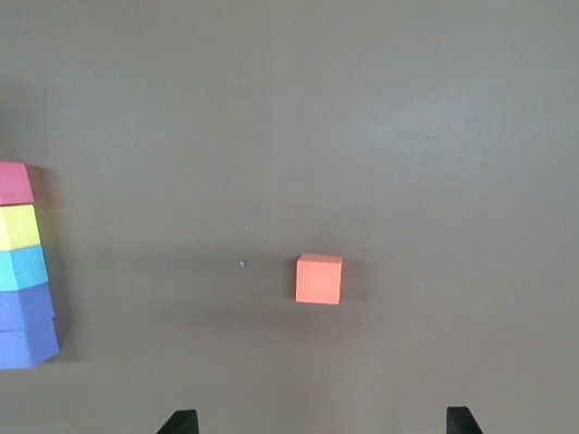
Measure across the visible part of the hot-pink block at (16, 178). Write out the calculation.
Real size ≈ 6.0 cm
Edge pixels: (16, 163), (16, 203)
Size in pixels = 203 - 163 = 40 px
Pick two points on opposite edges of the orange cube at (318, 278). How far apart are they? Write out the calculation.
Real size ≈ 6.0 cm
Edge pixels: (297, 277), (340, 280)
Size in pixels = √((340 - 297)² + (280 - 277)²) = 43 px
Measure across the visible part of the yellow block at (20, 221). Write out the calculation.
Real size ≈ 6.1 cm
Edge pixels: (20, 206), (20, 247)
Size in pixels = 247 - 206 = 41 px
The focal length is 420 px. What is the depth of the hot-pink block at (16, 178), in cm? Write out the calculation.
Distance from the camera = focal length · real size / size in pixels = 420 · 6.0 / 40 = 63.0 cm
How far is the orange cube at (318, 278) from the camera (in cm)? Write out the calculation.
Distance from the camera = focal length · real size / size in pixels = 420 · 6.0 / 43 = 58.6 cm
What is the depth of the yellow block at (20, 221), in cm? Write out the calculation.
Distance from the camera = focal length · real size / size in pixels = 420 · 6.1 / 41 = 62.5 cm
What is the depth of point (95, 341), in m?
0.687
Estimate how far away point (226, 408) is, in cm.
70.7
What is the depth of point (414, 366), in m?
0.686
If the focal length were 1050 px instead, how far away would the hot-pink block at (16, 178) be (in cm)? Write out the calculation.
Distance from the camera = focal length · real size / size in pixels = 1050 · 6.0 / 40 = 157.5 cm
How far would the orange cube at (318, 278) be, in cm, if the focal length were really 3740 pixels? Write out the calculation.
Distance from the camera = focal length · real size / size in pixels = 3740 · 6.0 / 43 = 521.9 cm
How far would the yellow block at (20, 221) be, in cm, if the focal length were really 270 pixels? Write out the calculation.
Distance from the camera = focal length · real size / size in pixels = 270 · 6.1 / 41 = 40.2 cm
